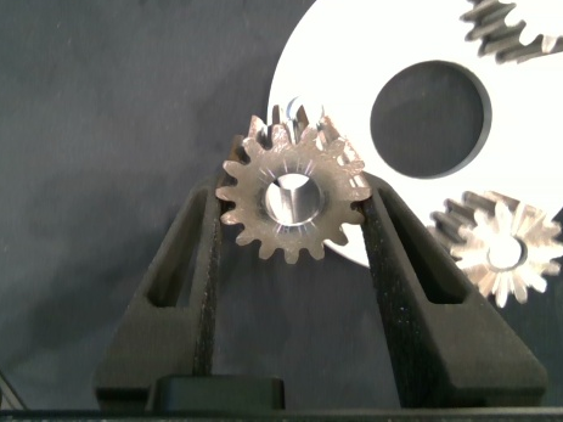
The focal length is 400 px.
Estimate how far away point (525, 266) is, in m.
0.15
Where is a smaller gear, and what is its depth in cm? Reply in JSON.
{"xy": [496, 234], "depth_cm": 14.5}
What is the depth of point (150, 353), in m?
0.07
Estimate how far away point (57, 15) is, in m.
0.17
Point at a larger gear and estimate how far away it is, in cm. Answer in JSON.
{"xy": [297, 172], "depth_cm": 10.4}
